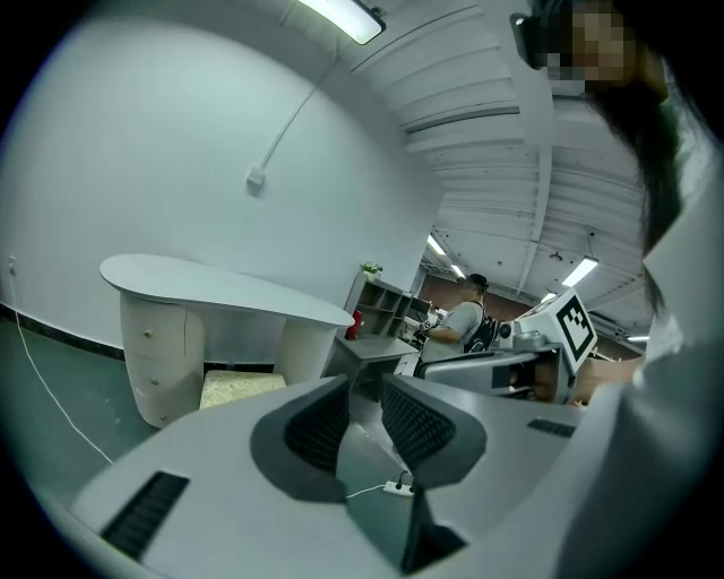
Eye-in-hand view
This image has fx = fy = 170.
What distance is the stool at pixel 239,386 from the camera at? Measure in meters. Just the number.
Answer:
0.536
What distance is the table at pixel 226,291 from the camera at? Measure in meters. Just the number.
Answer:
0.588
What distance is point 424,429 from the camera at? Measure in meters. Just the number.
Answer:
0.062
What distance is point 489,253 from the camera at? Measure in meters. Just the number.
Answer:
3.334
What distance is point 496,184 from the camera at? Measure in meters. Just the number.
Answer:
1.517
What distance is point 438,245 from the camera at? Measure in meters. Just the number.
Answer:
3.274
